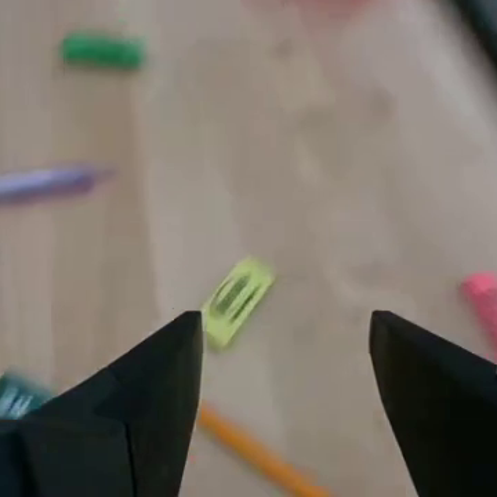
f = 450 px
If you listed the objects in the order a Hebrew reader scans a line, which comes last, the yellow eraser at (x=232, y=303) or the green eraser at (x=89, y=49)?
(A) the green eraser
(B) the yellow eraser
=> (A) the green eraser
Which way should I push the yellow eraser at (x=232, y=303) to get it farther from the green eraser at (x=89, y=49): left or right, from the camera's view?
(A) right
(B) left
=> (A) right
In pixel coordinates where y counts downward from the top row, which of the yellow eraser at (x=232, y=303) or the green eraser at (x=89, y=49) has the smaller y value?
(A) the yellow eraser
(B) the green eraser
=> (B) the green eraser
